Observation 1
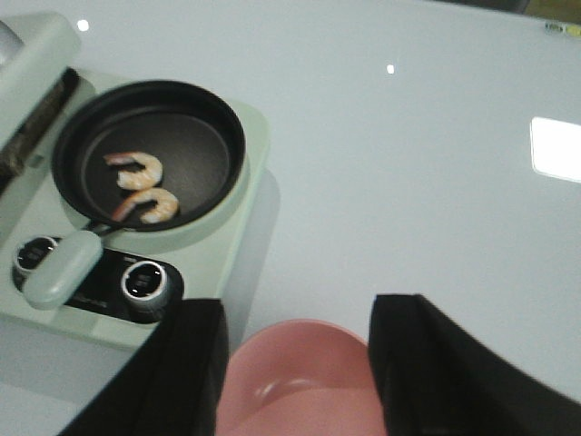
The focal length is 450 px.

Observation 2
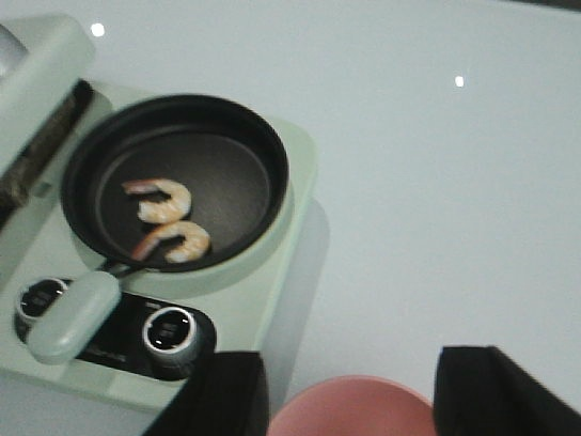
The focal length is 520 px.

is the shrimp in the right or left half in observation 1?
left
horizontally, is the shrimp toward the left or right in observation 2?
left
